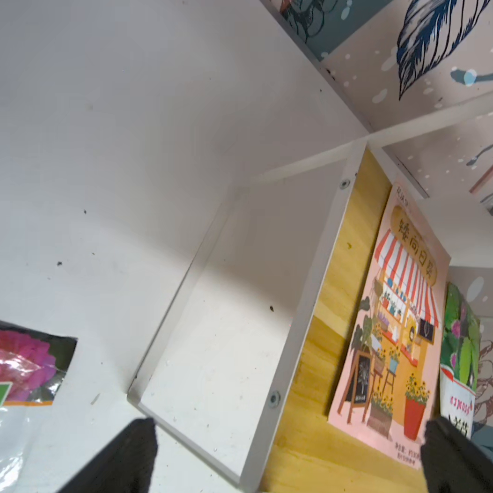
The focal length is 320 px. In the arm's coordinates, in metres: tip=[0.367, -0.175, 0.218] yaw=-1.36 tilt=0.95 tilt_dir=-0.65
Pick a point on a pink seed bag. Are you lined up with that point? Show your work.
Pink seed bag: pixel (395, 326)
Going straight down, the gripper lands at: (90, 341)
Gap right in the picture: about 0.140 m
Gap up in the picture: about 0.012 m
Picture right, in the arm's axes = (cos(yaw), sin(yaw)) = (cos(-1.36), sin(-1.36)) = (0.209, -0.978)
Picture up, in the arm's axes = (-sin(yaw), cos(yaw)) = (0.978, 0.209)
Move = gap right * picture right + gap up * picture up = 0.140 * (0.209, -0.978) + 0.012 * (0.978, 0.209) = (0.041, -0.134) m
Target = tip + move = (0.367, -0.175) + (0.041, -0.134) = (0.408, -0.309) m
Length of the move = sqrt(0.041^2 + (-0.134)^2) = 0.140 m
Lined up (within 0.02 m)? 0.140 >= 0.02, so no
